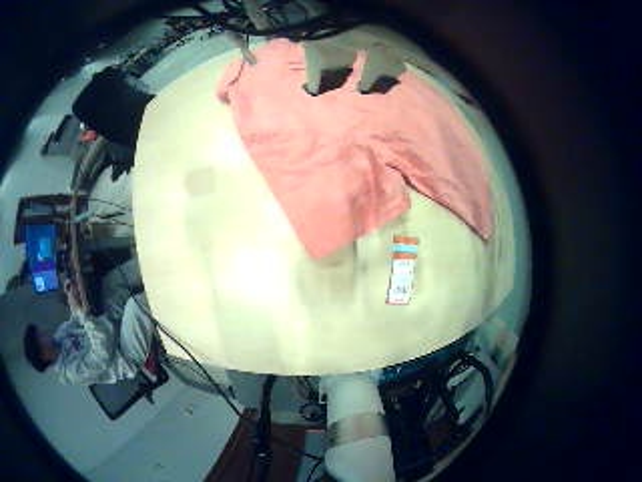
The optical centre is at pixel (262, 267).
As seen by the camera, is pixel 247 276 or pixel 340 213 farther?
pixel 247 276

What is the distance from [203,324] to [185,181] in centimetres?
25.8

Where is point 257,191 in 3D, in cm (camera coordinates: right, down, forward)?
(-0.6, -10.3, 19.1)

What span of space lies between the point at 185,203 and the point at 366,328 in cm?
34.5

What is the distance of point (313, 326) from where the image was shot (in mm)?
201

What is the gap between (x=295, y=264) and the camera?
194 mm

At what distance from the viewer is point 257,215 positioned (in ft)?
0.65

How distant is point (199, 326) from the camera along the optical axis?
0.863 ft

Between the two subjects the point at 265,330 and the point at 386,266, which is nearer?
the point at 386,266

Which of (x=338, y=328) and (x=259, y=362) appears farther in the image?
(x=259, y=362)

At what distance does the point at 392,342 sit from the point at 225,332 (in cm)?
27.7

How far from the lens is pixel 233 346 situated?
248 mm

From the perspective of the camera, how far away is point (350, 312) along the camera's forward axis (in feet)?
0.60

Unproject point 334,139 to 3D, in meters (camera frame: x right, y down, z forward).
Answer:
(0.083, -0.149, 0.129)

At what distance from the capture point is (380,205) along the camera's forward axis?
134 millimetres

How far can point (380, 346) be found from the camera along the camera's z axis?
0.18 meters

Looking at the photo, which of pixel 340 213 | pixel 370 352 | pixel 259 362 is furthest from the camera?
pixel 259 362

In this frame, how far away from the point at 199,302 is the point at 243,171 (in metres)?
0.23

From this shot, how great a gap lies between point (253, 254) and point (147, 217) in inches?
9.99

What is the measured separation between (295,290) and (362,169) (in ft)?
0.55

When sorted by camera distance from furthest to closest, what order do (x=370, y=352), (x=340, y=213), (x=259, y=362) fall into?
(x=259, y=362), (x=370, y=352), (x=340, y=213)

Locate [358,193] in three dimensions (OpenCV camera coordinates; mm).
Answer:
(107, -82, 139)

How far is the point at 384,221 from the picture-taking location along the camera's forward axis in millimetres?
139
